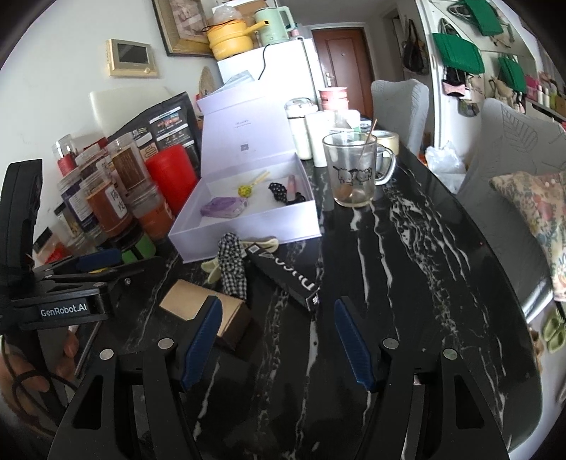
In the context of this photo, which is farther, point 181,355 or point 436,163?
point 436,163

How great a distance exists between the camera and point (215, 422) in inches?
5.72

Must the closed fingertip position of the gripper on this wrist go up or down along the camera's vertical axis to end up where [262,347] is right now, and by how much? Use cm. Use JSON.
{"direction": "down", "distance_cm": 7.0}

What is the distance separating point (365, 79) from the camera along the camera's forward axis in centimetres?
276.4

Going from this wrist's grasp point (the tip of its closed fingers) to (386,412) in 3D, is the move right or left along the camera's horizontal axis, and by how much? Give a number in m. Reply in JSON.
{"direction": "right", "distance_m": 0.029}

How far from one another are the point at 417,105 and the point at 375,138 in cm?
37.4

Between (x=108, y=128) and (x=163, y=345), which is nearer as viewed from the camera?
(x=163, y=345)

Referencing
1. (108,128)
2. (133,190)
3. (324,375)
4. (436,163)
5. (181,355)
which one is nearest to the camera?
(181,355)

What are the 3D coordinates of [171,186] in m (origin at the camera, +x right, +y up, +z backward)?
(-0.222, 0.116, -0.407)

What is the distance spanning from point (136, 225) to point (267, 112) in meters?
0.40

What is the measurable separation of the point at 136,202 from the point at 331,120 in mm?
528

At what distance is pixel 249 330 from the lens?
8.69 inches

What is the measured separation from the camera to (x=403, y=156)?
46.6cm

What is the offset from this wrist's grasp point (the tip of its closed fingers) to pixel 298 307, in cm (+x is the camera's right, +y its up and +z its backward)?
(2.1, -3.5, -10.1)

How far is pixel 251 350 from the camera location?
20.2 cm

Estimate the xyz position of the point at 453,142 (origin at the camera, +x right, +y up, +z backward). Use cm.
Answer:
(164.9, 93.3, -139.5)

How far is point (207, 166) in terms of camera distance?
470 millimetres

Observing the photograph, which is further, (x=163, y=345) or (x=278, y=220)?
(x=278, y=220)

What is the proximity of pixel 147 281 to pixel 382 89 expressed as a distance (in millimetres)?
1023

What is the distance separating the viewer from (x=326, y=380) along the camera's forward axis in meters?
0.16

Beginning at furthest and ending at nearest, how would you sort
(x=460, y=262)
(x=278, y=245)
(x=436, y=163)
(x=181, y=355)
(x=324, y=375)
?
(x=436, y=163), (x=278, y=245), (x=460, y=262), (x=324, y=375), (x=181, y=355)

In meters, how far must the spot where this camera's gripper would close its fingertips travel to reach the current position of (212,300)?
0.04

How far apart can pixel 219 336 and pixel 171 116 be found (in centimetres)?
52.4

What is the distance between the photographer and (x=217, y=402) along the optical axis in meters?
0.16

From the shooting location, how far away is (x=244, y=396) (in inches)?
6.47

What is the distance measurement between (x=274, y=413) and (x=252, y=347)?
74mm

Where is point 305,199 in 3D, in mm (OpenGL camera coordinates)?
(47, 71, -365)
